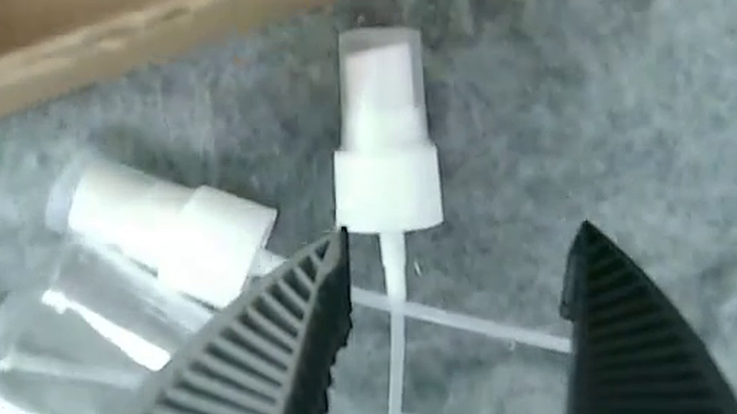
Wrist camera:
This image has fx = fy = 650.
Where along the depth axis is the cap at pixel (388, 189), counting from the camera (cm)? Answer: roughly 13.4 centimetres
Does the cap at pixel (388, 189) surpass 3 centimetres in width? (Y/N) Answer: N
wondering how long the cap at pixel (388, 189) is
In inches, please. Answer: roughly 1.7 inches
